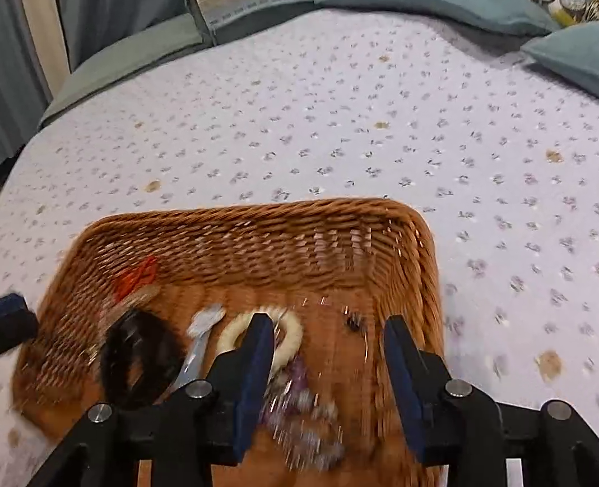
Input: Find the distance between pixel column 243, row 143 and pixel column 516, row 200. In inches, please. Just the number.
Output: 12.6
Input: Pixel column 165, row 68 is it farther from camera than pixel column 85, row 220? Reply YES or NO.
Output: YES
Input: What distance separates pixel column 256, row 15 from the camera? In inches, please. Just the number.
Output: 33.2
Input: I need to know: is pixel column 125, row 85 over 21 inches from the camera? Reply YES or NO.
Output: YES
